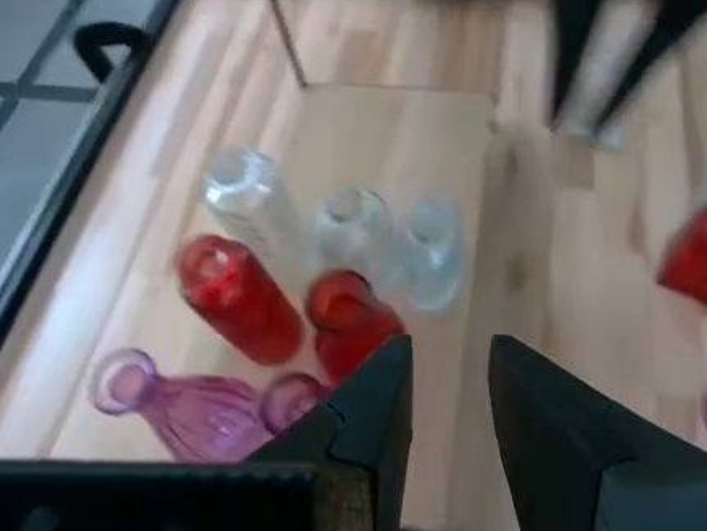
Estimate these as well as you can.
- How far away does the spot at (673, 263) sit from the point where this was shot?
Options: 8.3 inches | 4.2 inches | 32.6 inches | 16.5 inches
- 16.5 inches
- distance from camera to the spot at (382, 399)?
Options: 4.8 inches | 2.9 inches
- 2.9 inches
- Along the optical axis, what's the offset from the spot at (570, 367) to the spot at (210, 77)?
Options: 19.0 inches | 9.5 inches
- 9.5 inches
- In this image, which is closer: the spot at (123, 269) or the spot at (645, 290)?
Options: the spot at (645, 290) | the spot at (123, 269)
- the spot at (645, 290)
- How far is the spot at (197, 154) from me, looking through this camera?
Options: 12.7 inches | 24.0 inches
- 24.0 inches
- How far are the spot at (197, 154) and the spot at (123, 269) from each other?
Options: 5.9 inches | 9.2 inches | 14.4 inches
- 5.9 inches
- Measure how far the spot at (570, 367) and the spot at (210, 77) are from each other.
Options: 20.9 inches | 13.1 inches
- 20.9 inches
